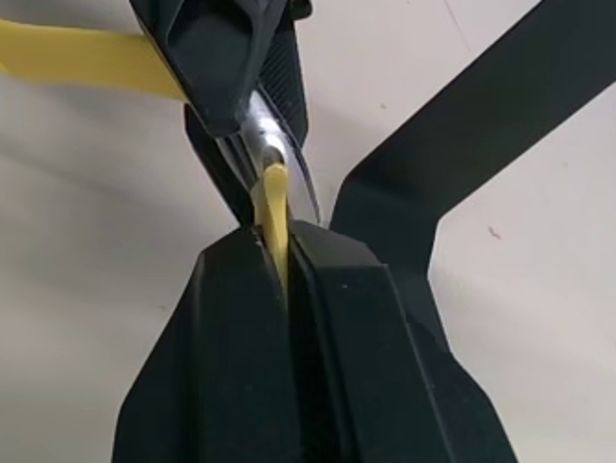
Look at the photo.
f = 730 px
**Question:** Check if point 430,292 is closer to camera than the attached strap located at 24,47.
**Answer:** no

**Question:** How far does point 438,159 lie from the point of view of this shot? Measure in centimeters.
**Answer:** 27.9 cm

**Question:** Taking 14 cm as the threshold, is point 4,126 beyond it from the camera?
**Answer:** yes

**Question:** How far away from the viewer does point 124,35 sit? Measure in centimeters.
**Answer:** 13.7 cm

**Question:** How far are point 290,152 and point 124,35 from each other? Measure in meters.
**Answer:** 0.042 m

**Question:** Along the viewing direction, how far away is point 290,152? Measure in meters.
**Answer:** 0.125 m

